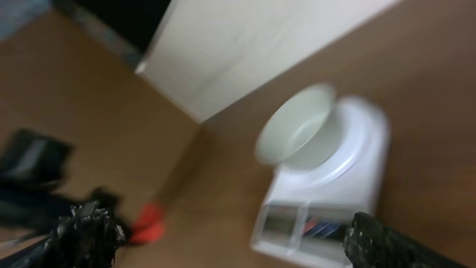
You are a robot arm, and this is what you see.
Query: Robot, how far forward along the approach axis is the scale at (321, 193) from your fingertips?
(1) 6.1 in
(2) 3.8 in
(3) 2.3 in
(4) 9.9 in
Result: 1
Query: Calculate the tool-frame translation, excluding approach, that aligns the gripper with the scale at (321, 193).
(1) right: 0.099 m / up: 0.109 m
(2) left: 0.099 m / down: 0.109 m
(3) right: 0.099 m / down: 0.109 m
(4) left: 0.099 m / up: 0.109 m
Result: 3
